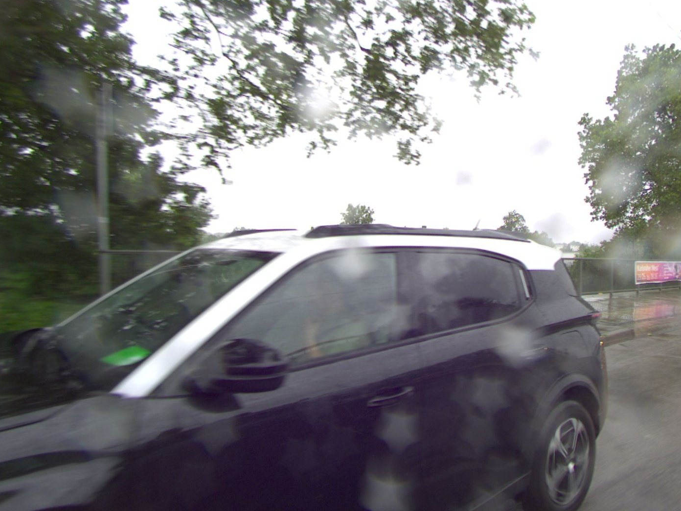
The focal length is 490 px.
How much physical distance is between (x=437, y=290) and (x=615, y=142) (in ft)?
92.5

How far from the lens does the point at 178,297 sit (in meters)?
2.83

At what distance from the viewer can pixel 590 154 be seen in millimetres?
27572

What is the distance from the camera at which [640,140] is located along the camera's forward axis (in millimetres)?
26708

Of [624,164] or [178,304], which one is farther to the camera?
[624,164]

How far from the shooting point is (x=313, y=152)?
484 inches

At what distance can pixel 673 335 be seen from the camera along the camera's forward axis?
837cm

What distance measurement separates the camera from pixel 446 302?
344 centimetres

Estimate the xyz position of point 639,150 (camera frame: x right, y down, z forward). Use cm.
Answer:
(1800, -609, 2770)

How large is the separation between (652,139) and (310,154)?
86.3 ft

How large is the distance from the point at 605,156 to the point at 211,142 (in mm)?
28718

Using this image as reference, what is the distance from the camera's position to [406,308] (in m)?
3.81

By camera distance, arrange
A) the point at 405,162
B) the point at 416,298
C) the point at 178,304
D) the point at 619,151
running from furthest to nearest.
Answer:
the point at 619,151 > the point at 405,162 > the point at 416,298 > the point at 178,304

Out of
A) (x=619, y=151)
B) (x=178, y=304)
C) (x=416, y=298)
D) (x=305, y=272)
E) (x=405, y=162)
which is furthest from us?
(x=619, y=151)

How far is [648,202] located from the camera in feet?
85.0

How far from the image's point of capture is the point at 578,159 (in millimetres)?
29970

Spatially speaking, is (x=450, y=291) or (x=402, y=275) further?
(x=450, y=291)

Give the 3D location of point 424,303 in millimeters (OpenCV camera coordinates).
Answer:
(621, 337, 3527)

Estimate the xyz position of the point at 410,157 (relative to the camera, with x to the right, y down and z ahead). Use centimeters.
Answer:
(166, -223, 1137)

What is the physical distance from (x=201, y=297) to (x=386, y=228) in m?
1.19

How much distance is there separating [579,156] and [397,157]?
22999 millimetres

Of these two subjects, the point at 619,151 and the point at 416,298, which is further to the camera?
the point at 619,151

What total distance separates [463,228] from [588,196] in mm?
32977
